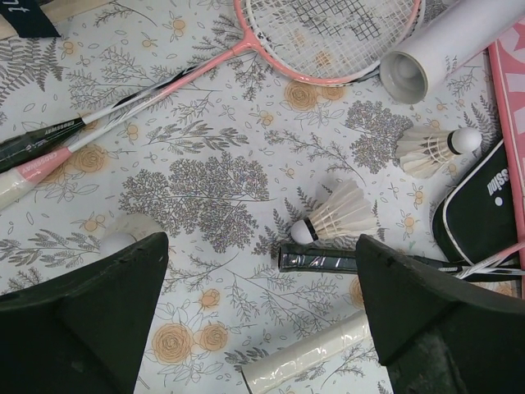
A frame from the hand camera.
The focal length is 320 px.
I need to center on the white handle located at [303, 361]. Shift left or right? right
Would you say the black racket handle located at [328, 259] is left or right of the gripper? right
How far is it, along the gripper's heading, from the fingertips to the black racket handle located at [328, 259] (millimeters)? 85 mm
